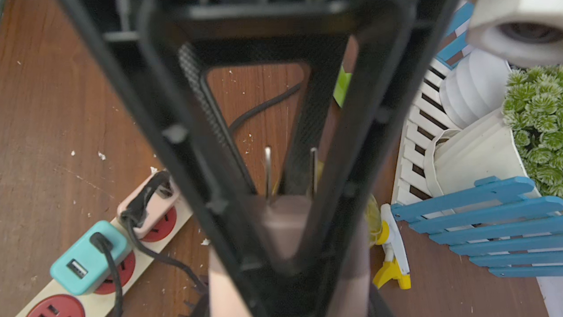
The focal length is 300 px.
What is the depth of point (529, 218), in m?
0.31
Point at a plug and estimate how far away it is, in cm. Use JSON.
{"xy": [79, 270], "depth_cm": 19.2}
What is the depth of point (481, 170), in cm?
34.4
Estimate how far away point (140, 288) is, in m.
0.26
